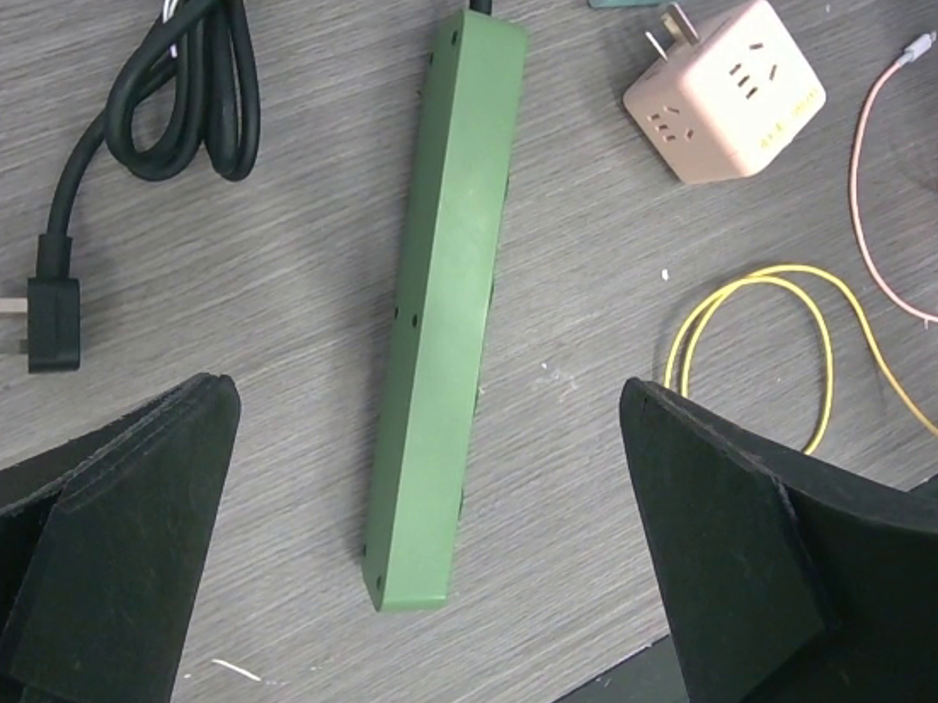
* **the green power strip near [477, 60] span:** 24 cm.
